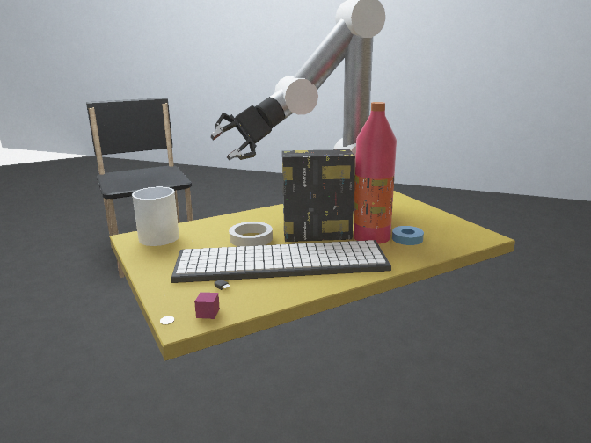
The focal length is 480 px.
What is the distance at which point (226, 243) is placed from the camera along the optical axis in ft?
3.66

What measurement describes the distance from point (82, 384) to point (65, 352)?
0.24m

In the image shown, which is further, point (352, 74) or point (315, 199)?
point (352, 74)

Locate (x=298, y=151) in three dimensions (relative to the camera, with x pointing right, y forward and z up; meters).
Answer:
(0.007, 1.092, 0.158)

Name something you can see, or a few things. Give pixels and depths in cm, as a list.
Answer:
- bottle [375,177]: 104.0 cm
- box [317,194]: 107.8 cm

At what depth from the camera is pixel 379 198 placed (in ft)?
3.47

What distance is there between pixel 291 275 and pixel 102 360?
127.8 cm

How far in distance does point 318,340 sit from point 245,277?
1133mm

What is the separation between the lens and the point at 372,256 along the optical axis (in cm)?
99.9

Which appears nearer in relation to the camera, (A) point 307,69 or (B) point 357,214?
(B) point 357,214

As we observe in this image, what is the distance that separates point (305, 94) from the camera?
1.21 metres

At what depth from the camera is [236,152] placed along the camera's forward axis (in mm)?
1167

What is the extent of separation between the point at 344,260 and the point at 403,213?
0.37 metres

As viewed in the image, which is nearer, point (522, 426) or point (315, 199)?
point (315, 199)

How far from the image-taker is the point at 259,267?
37.71 inches

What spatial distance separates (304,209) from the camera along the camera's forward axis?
1.09 metres

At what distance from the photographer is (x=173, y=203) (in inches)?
43.57

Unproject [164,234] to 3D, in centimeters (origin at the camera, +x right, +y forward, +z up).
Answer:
(-29.7, 110.1, -2.9)
